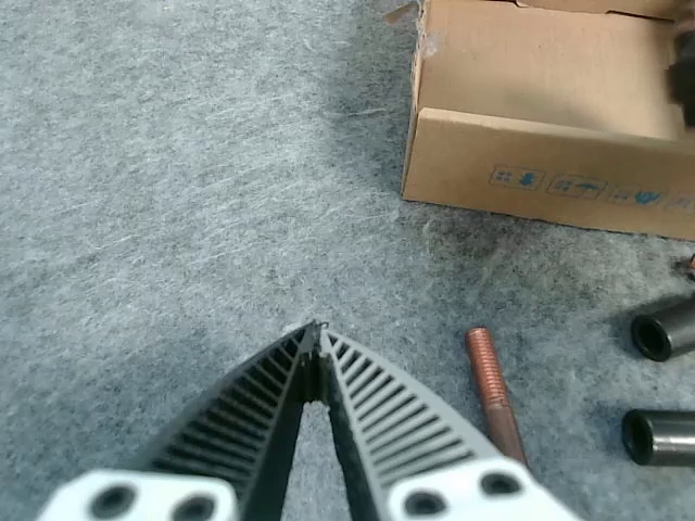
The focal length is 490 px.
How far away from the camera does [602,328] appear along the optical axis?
0.186 m

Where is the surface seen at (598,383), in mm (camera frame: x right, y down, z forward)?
(89, 44, 175)

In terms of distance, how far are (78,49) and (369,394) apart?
0.857 ft

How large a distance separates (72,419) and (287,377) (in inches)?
4.12

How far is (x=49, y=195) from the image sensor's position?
0.215 meters

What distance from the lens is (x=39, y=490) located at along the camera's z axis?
158 millimetres

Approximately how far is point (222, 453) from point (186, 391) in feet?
0.313

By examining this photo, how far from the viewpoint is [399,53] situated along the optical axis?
0.858 ft

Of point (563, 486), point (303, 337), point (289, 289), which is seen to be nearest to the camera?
point (303, 337)

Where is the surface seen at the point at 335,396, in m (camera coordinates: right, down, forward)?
(-0.003, 0.030, 0.109)

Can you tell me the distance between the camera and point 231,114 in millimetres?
239

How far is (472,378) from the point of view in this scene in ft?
0.578

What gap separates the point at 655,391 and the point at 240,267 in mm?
160

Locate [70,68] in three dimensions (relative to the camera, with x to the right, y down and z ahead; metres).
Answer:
(-0.145, -0.100, 0.255)

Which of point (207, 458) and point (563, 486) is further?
point (563, 486)

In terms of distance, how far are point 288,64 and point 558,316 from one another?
180 millimetres

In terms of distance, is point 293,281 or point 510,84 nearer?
point 293,281

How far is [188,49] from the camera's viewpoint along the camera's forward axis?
0.262 m

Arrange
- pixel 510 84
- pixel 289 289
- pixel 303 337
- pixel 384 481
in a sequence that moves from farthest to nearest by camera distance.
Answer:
pixel 510 84 → pixel 289 289 → pixel 303 337 → pixel 384 481

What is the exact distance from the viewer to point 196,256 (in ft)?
0.657

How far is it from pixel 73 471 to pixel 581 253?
0.203 meters

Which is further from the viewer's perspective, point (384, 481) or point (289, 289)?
point (289, 289)

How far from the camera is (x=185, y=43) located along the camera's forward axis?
0.869 feet
